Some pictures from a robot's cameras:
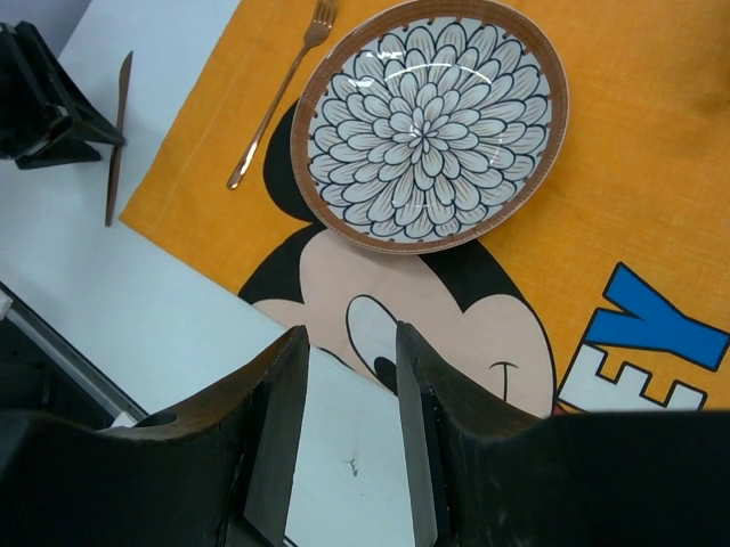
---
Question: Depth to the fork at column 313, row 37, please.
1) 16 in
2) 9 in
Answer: 1)

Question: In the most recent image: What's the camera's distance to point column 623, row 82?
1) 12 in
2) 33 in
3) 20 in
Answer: 1)

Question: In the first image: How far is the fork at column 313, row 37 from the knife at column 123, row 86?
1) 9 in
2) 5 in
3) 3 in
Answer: 1)

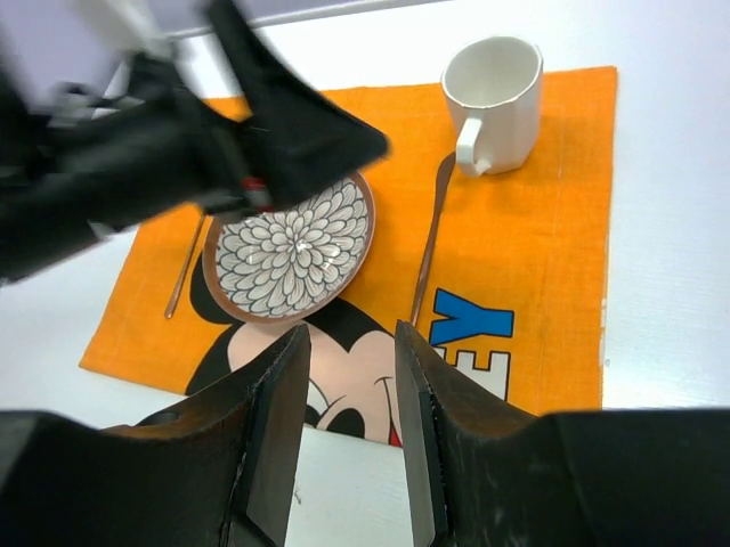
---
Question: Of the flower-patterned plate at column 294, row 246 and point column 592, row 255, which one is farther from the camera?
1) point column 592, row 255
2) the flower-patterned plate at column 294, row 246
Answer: 2)

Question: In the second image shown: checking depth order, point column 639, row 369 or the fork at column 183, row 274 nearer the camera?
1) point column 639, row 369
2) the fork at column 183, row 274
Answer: 1)

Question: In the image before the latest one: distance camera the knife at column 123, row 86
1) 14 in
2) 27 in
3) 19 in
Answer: 3)

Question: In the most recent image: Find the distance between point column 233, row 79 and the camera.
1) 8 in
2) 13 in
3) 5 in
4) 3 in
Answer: 1)

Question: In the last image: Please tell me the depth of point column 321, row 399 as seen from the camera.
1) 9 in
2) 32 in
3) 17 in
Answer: 3)

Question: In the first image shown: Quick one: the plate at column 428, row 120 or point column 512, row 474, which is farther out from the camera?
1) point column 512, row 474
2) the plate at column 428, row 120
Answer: 2)

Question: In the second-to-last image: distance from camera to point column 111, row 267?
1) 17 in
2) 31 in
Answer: 1)

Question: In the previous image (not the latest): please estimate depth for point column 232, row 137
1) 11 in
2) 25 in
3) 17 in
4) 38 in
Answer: 3)

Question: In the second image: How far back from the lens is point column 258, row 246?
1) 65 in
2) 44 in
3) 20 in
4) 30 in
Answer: 3)

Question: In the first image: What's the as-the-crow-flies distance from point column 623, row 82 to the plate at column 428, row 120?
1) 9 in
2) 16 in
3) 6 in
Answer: 3)

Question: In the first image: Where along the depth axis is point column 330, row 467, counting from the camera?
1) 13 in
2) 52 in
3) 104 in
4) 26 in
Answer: 1)

